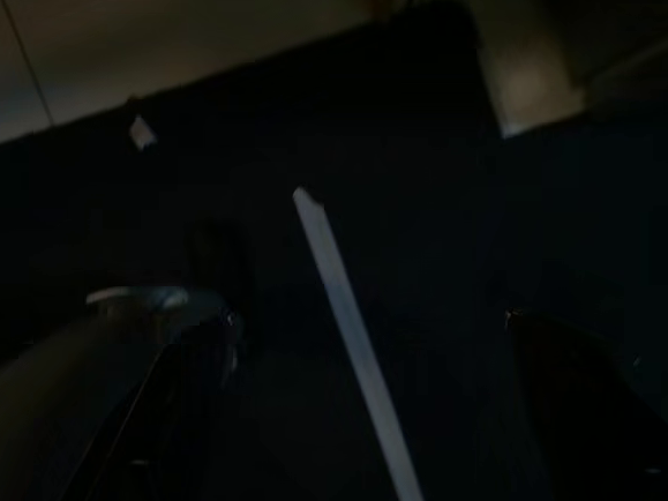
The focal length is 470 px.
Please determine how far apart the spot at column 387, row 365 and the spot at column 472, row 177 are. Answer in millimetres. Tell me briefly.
It comes to 273 mm.
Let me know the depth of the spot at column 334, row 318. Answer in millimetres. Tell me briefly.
Its depth is about 600 mm.
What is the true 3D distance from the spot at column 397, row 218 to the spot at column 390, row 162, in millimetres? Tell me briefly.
It comes to 74 mm.
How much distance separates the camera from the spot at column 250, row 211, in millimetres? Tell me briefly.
It's 587 mm away.
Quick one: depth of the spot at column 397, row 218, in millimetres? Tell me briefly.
603 mm.
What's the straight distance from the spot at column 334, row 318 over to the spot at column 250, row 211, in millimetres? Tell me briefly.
roughly 174 mm
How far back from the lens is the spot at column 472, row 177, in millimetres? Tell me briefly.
Depth: 609 mm.
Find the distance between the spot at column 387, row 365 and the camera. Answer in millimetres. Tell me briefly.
About 606 mm.
